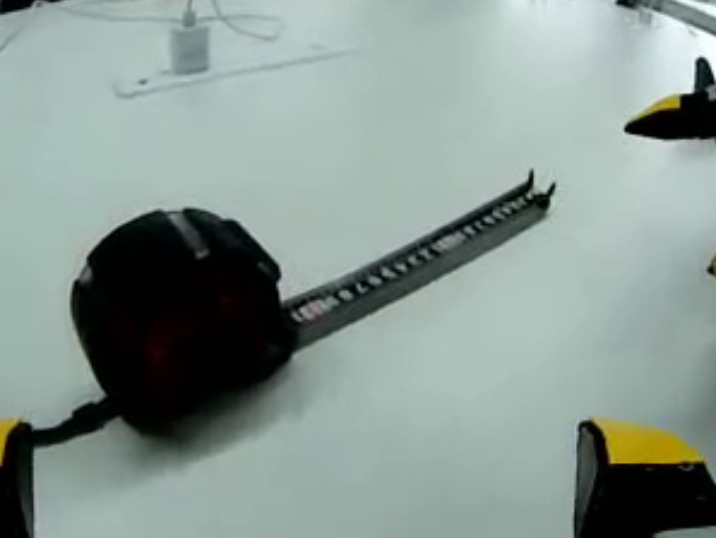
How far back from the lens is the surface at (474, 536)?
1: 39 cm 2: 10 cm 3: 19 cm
3

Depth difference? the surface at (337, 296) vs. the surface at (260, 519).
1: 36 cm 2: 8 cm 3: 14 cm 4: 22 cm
2

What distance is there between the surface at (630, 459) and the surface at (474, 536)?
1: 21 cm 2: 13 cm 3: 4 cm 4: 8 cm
2

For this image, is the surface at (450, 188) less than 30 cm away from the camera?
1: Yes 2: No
2

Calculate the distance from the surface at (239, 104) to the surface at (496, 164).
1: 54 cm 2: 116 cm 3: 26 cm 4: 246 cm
3

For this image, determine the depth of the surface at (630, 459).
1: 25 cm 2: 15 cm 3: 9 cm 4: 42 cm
3

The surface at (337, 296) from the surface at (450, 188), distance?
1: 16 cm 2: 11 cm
1

